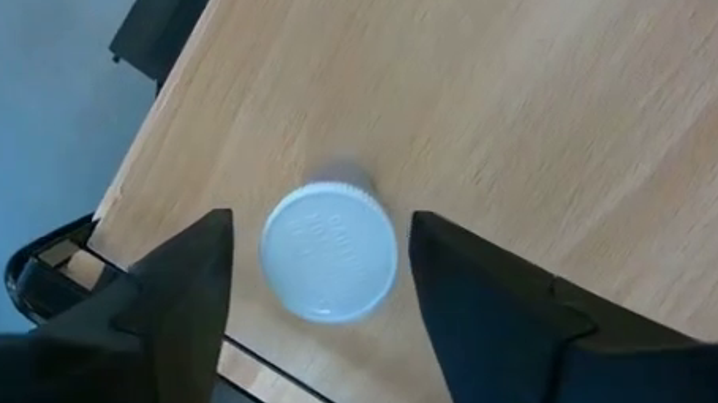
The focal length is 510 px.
> What's the white-capped red bottle located at (328, 250)'s width? Tell me briefly.
About 2.6 cm, judging by the image.
